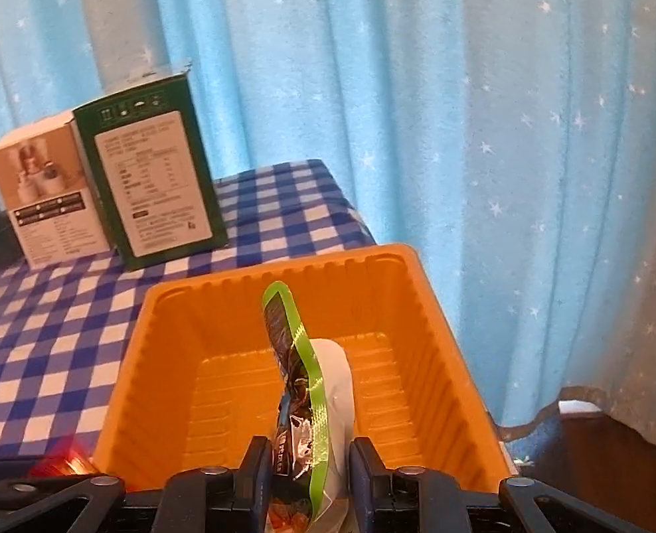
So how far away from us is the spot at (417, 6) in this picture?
Somewhere near 68 cm.
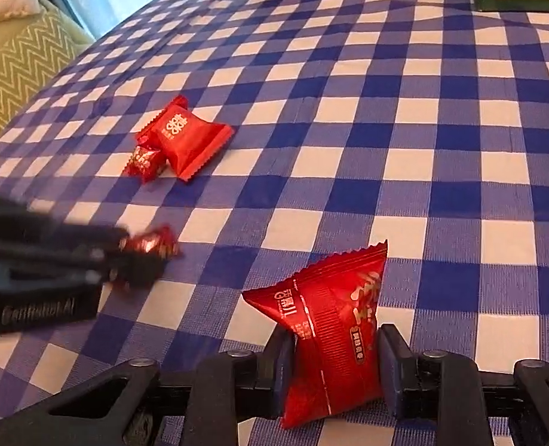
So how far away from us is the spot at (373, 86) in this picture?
Somewhere near 31 cm.
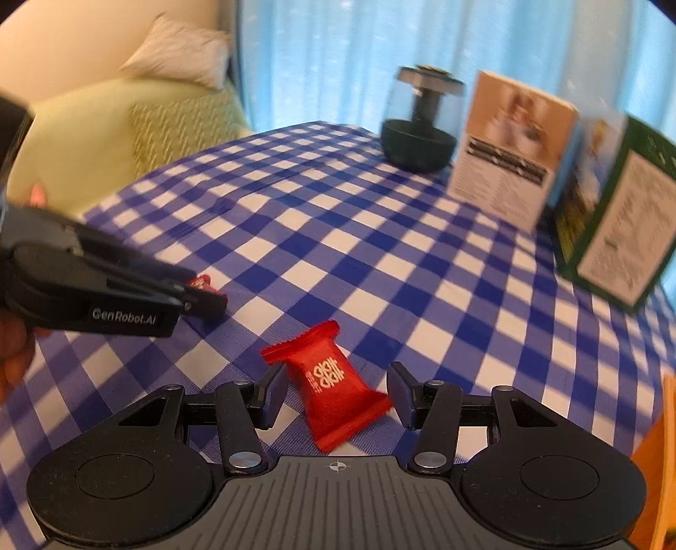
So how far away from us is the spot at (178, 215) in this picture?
Somewhere near 31 cm.
